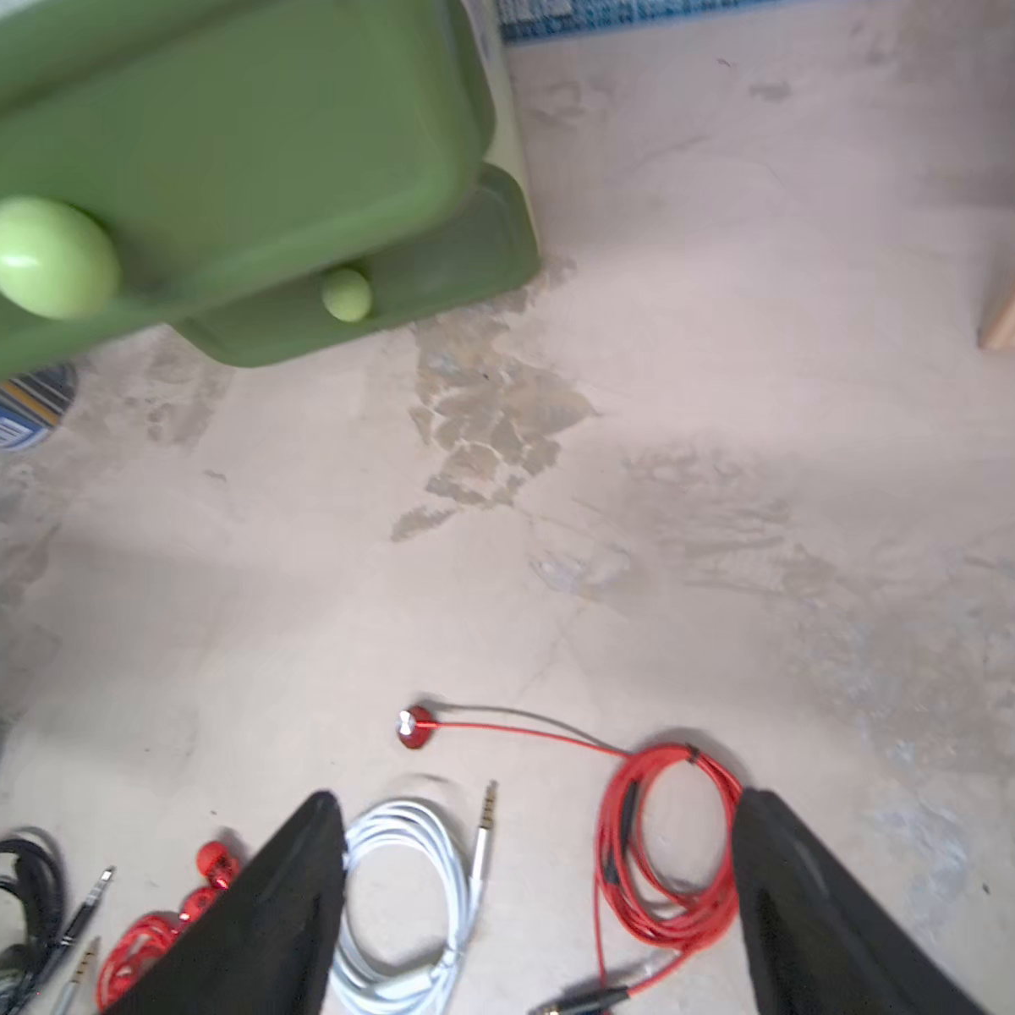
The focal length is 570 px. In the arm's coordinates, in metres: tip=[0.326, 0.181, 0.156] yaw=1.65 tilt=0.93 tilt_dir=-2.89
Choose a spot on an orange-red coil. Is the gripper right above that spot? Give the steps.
Orange-red coil: at (668, 844)
Going straight down, the gripper lands at: (625, 812)
Error right in the picture ≈ 0.015 m
Error up in the picture ≈ -0.009 m
Picture right, in the arm's axes = (cos(yaw), sin(yaw)) = (cos(1.65), sin(1.65)) = (-0.079, 0.997)
Picture up, in the arm's axes = (-sin(yaw), cos(yaw)) = (-0.997, -0.079)
Move = error right × picture right + error up × picture up = 0.015 × (-0.079, 0.997) + (-0.009) × (-0.997, -0.079) = (0.008, 0.016) m
Goal = tip + move = (0.326, 0.181) + (0.008, 0.016) = (0.334, 0.197) m
Distance to move = √(0.008² + 0.016²) = 0.018 m
Lined up (within 0.02 m)? 0.018 < 0.02, so yes
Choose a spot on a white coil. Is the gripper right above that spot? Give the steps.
White coil: at (416, 897)
Going straight down, the gripper lands at: (625, 812)
Error right in the picture ≈ -0.087 m
Error up in the picture ≈ -0.029 m
Picture right, in the arm's axes = (cos(yaw), sin(yaw)) = (cos(1.65), sin(1.65)) = (-0.079, 0.997)
Picture up, in the arm's axes = (-sin(yaw), cos(yaw)) = (-0.997, -0.079)
Move = error right × picture right + error up × picture up = -0.087 × (-0.079, 0.997) + (-0.029) × (-0.997, -0.079) = (0.036, -0.084) m
Goal = tip + move = (0.326, 0.181) + (0.036, -0.084) = (0.362, 0.097) m
Distance to move = √(0.036² + (-0.084)²) = 0.091 m
Lined up (within 0.02 m)? 0.091 ≥ 0.02, so no
